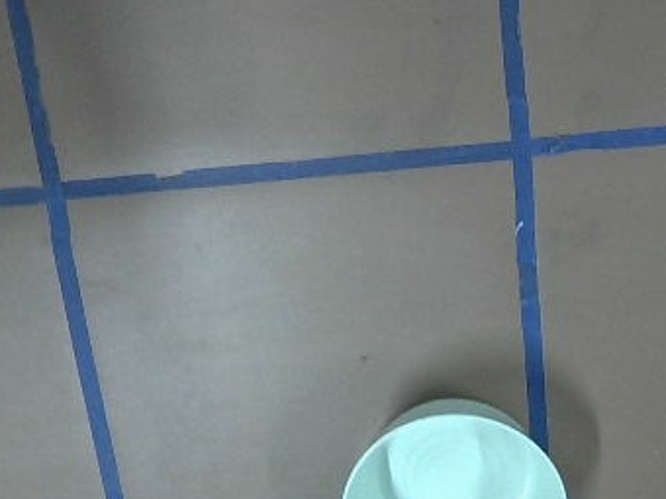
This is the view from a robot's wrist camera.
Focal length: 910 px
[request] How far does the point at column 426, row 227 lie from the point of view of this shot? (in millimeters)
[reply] 480
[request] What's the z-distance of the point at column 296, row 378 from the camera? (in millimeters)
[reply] 513
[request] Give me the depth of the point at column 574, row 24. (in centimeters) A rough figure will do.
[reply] 44
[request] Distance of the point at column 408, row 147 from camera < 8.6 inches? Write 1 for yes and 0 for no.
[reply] 0
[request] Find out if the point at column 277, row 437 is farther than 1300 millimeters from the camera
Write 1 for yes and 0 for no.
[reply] 0
